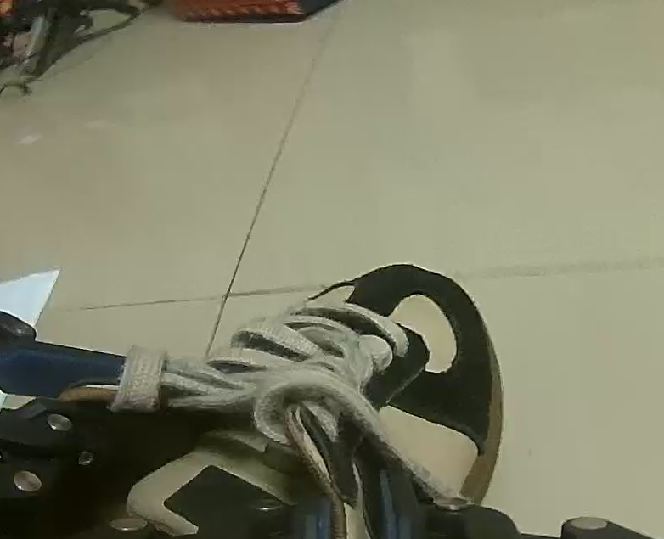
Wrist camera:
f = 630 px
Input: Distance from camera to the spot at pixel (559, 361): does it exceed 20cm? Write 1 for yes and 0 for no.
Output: 1
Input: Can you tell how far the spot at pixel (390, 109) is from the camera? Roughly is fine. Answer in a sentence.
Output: From the look of it, the spot at pixel (390, 109) is 47cm from the camera.
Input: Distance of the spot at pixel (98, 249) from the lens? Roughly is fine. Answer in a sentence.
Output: The distance between the lens and the spot at pixel (98, 249) is 42cm.
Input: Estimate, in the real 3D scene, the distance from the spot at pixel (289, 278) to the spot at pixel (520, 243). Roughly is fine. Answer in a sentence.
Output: distance from the spot at pixel (289, 278) to the spot at pixel (520, 243) is roughly 13cm
